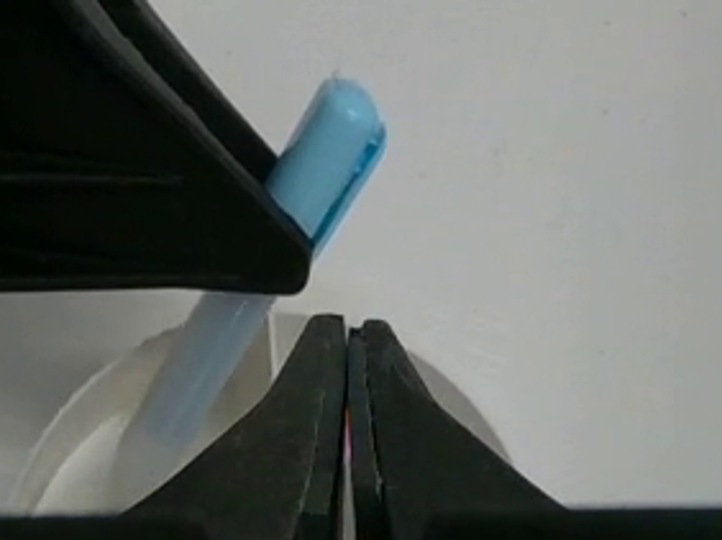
please estimate depth for the spot at pixel (160, 154)
A rough figure will do.
Answer: Approximately 20 cm.
please estimate depth for the spot at pixel (426, 83)
A rough figure will do.
Answer: Approximately 44 cm.
please estimate depth for the spot at pixel (78, 487)
A rough figure will do.
Answer: Approximately 28 cm.
please estimate depth for the spot at pixel (602, 436)
A rough figure will do.
Answer: Approximately 41 cm.
please estimate depth for the spot at pixel (362, 78)
A rough figure will do.
Answer: Approximately 43 cm.
